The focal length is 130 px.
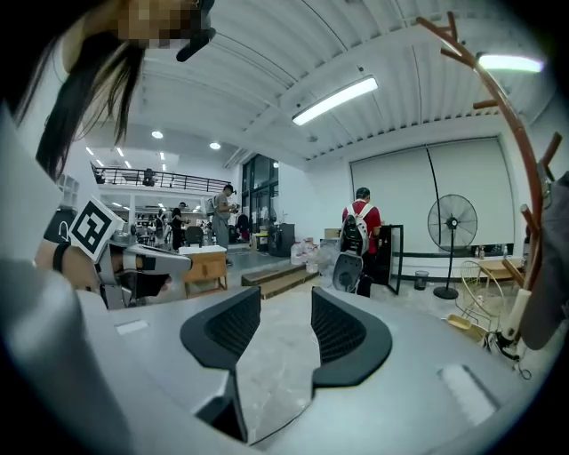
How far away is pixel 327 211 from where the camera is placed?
314.2 cm

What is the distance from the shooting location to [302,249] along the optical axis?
2.986 metres

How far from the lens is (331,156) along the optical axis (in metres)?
2.964

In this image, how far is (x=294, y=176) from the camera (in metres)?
3.912

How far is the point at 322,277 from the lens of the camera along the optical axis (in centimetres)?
253.0

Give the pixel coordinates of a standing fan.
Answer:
(452, 226)

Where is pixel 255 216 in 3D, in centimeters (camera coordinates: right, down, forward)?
(-123.9, -25.1, 560.4)

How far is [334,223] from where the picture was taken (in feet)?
9.882

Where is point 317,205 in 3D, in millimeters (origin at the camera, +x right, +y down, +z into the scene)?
(843, -423, 3339)

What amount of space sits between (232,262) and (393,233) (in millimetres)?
2989

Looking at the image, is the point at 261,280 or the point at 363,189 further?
the point at 261,280

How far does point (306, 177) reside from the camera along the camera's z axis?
11.811 feet

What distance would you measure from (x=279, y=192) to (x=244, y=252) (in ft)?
7.365

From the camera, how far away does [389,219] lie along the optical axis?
2274 millimetres

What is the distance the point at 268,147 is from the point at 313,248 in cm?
233.2

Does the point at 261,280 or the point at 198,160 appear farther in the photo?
the point at 198,160

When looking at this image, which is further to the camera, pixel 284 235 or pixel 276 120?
pixel 284 235

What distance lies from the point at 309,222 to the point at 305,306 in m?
2.270
